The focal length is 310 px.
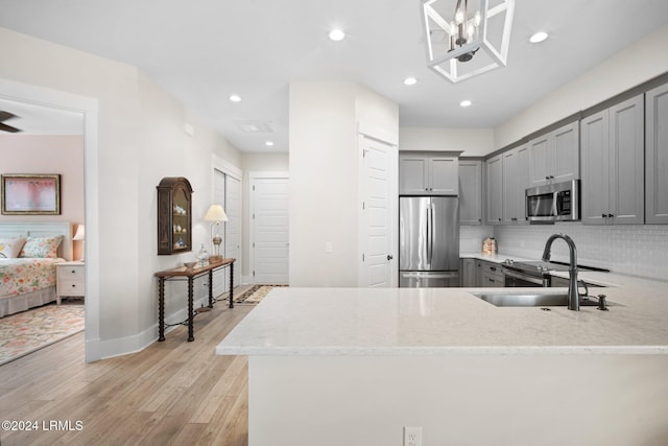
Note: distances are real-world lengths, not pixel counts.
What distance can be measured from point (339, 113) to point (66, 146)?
5190 mm

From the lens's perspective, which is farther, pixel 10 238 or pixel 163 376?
pixel 10 238

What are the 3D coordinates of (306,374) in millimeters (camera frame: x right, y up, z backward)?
(-110, -604, -1253)

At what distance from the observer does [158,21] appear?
2.47 meters

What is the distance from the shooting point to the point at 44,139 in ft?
17.9

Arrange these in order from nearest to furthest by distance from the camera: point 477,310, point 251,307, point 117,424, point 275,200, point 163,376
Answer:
point 477,310, point 117,424, point 163,376, point 251,307, point 275,200

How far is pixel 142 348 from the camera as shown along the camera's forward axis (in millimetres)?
3283

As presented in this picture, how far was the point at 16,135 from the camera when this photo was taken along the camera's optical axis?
17.7ft

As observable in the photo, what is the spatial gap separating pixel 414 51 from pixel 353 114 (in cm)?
86

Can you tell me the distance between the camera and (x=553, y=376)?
1.25 meters

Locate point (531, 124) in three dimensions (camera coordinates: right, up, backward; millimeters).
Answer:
(2655, 1317, -4211)

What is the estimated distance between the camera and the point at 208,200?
16.6 ft

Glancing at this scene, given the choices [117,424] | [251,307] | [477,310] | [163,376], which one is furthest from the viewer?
[251,307]

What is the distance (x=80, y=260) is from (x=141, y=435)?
4.47 m

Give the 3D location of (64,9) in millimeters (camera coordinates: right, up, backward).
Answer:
(-2024, 1597, -2354)

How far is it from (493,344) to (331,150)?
269cm

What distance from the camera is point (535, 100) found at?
4059mm

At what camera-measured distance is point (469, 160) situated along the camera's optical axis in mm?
4871

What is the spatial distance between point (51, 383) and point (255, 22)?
338 centimetres

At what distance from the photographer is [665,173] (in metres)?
2.30

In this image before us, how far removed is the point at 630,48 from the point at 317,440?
397 centimetres

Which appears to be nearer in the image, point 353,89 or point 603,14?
point 603,14
